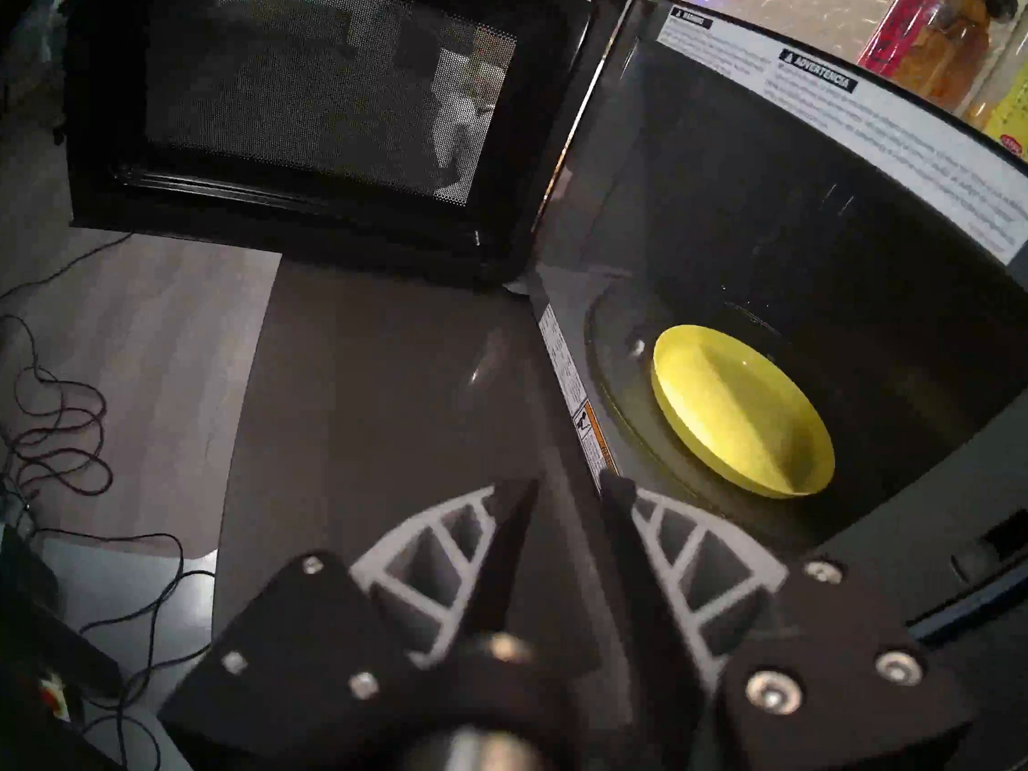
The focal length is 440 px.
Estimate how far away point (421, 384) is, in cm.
34.5
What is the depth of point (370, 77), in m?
0.306
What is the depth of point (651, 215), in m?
0.455
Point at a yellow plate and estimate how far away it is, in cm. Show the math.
Position in the image: (729, 403)
Edge pixels: (657, 341), (824, 487)
Apparent size = √((824 − 657)² + (487 − 341)²) = 222 px
Real size ≈ 18.0 cm
Distance from the camera = focal length × real size ÷ apparent size = 440 × 18.0 ÷ 222 = 35.7 cm
